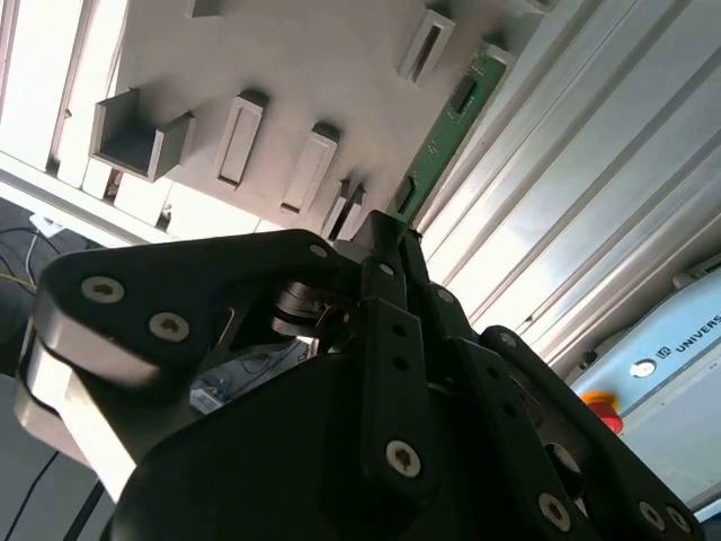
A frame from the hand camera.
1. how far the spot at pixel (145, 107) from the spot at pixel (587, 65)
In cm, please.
around 26.3 centimeters
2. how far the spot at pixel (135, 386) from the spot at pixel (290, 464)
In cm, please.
around 2.8 centimeters
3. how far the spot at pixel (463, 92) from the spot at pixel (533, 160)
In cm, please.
around 15.0 centimeters
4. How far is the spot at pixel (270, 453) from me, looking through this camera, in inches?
around 2.6 inches
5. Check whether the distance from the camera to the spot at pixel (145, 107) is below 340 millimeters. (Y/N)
Y
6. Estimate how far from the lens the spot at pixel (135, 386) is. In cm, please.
around 7.0 centimeters
